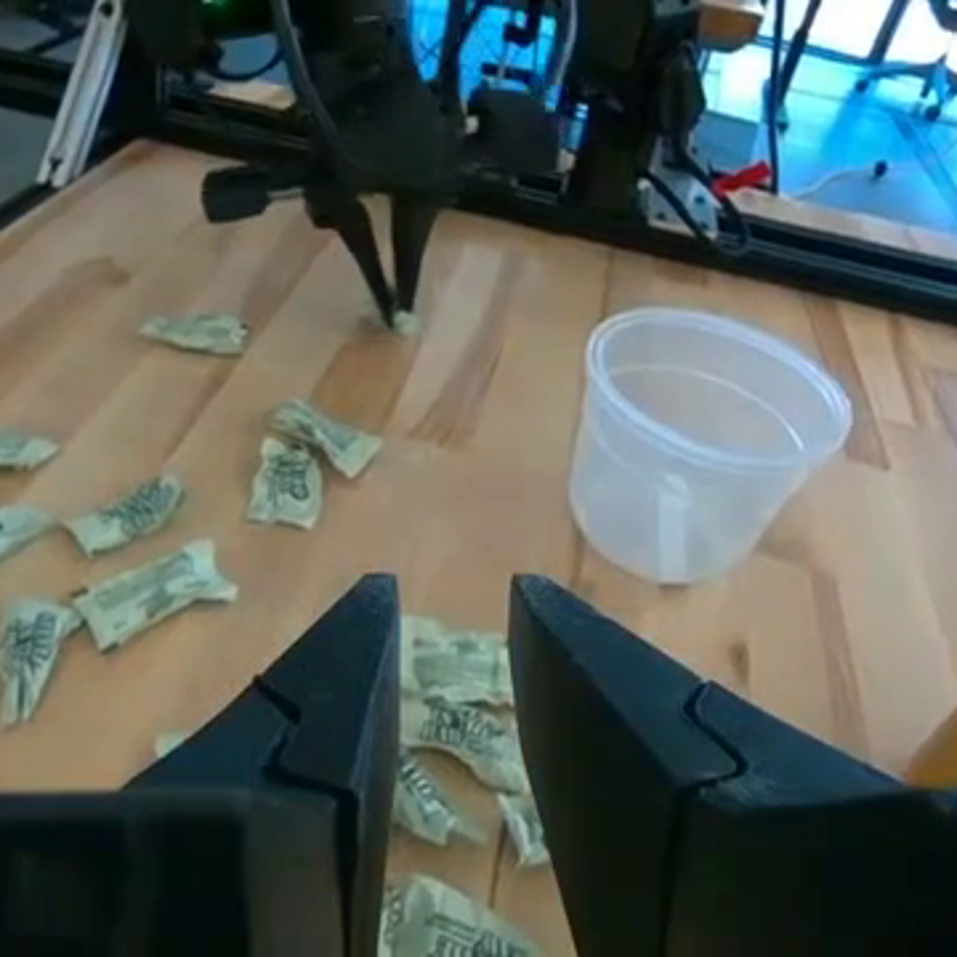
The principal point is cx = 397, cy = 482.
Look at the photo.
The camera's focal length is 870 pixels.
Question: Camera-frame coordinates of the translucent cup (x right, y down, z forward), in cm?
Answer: 15.1, -2.7, 39.8

